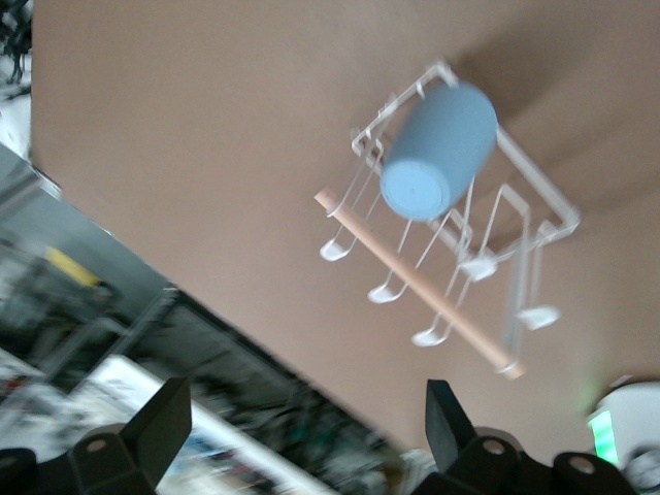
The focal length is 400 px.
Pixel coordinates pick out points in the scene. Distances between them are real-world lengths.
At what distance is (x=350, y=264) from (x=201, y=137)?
287 mm

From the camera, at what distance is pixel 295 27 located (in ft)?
1.311

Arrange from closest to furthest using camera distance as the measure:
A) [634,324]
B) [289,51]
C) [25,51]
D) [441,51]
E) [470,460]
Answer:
1. [470,460]
2. [441,51]
3. [289,51]
4. [634,324]
5. [25,51]

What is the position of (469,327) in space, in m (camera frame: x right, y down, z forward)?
(0.118, 0.066, 0.346)

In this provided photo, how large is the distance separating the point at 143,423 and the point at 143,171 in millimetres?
631

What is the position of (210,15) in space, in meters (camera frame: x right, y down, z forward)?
(-0.132, -0.254, 0.426)

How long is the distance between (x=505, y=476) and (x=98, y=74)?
0.656 meters

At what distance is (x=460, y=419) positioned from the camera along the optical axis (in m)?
0.121

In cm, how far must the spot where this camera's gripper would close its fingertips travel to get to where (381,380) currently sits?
73.8

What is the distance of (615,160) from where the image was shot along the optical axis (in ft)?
1.222

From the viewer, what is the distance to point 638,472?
503 mm

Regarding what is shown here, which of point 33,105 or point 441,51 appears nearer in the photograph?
point 441,51

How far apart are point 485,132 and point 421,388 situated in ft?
2.125

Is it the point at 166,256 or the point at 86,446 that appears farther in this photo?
the point at 166,256

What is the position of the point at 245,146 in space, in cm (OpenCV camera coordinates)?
(-11.8, -14.2, 53.8)

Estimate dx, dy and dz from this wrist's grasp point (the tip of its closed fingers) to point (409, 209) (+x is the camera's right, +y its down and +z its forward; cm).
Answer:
(6.7, -9.3, 13.3)

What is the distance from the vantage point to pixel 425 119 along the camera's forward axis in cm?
28.7

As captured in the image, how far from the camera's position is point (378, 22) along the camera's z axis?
0.367 meters

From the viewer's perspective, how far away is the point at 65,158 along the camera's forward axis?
72.5cm

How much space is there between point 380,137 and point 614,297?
0.344 m

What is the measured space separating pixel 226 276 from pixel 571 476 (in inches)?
29.80

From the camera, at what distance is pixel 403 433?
3.343ft

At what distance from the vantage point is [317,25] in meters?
0.390

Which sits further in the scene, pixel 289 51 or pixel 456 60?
pixel 289 51

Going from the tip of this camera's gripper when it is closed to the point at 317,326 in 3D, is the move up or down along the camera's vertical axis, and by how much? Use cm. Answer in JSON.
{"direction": "down", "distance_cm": 8.7}

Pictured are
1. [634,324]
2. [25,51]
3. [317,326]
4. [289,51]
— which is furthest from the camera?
[317,326]

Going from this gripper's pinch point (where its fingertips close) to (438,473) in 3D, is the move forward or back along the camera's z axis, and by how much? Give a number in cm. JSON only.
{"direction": "back", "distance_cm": 7.6}
